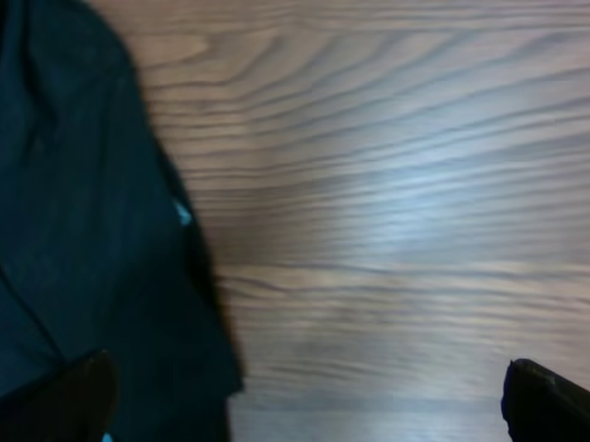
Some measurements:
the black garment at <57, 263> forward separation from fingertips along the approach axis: 11 cm
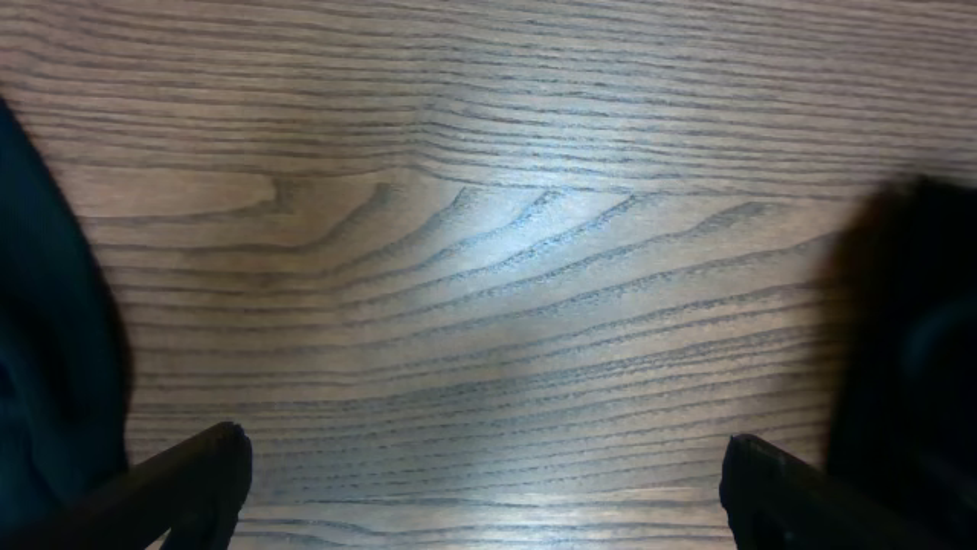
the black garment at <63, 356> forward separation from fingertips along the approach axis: 6 cm
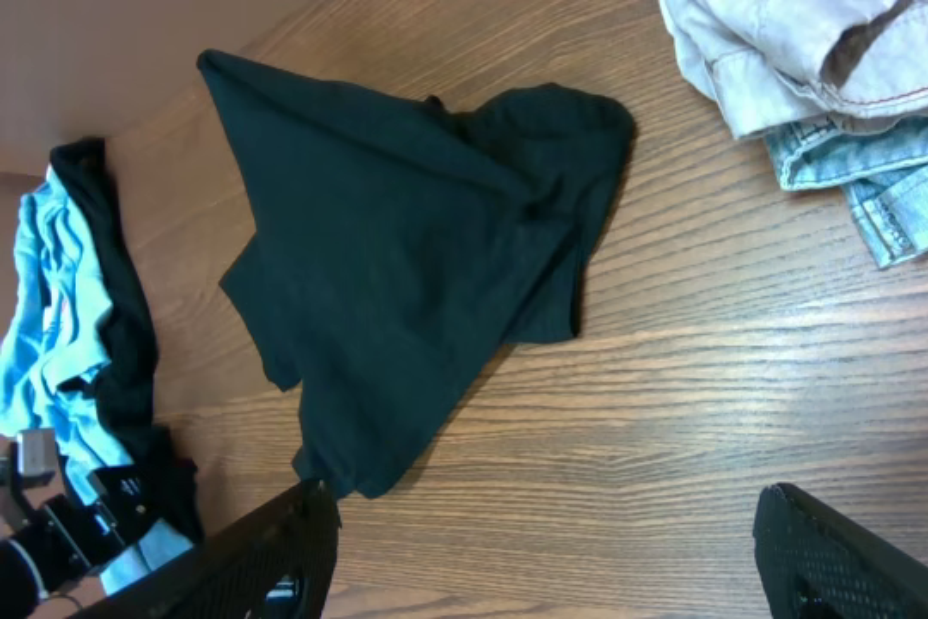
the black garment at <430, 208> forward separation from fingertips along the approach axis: 31 cm
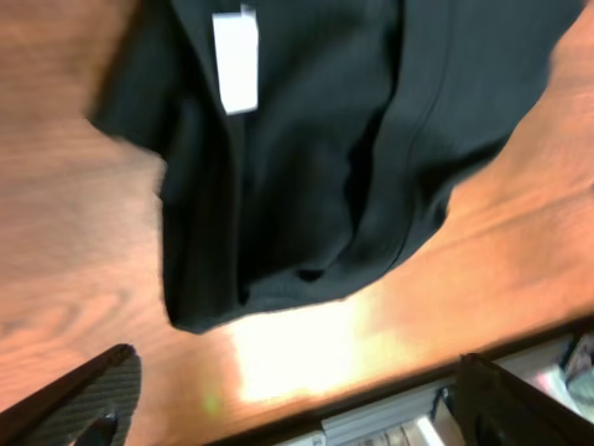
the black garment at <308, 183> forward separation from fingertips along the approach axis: 9 cm
